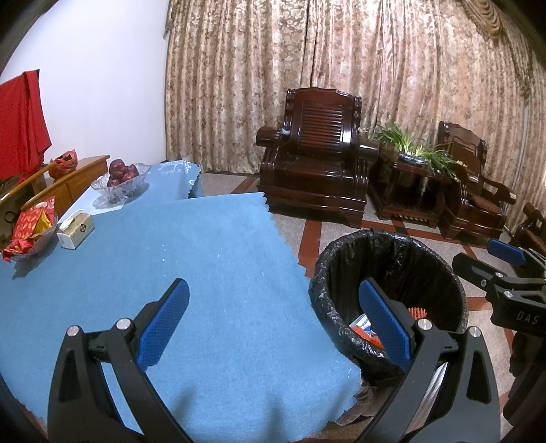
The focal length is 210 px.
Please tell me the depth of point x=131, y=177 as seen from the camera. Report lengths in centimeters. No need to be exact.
Somewhere near 65cm.
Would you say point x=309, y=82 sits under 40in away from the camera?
no
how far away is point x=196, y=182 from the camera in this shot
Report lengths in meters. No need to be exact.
Somewhere near 1.15m.
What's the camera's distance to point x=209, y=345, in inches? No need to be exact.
It's about 10in away.
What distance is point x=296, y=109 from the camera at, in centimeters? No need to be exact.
It's roughly 173cm from the lens.
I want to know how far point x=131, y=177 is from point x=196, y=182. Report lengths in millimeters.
My estimate is 516mm.
